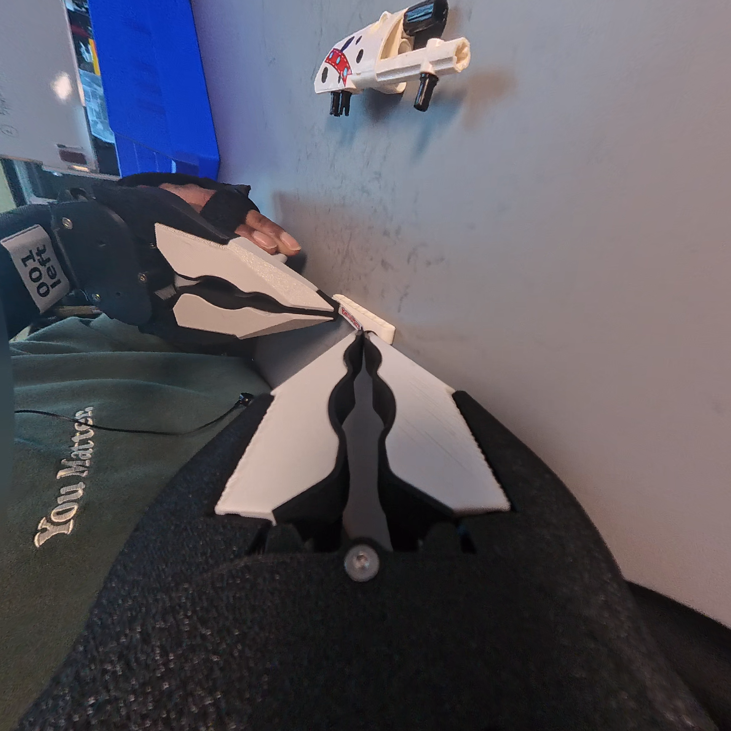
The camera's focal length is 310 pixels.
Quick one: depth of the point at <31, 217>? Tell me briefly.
Its depth is about 164 millimetres.
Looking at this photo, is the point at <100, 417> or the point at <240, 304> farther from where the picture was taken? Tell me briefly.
The point at <100, 417> is further.
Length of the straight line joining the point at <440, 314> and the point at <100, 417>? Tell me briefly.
Around 279 millimetres, point to point.
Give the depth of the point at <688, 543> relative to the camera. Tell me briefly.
That's 73 millimetres.
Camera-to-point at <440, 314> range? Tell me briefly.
126 millimetres.
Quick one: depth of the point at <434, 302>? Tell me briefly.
It's 128 millimetres away.
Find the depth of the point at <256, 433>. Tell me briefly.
The depth is 81 millimetres.
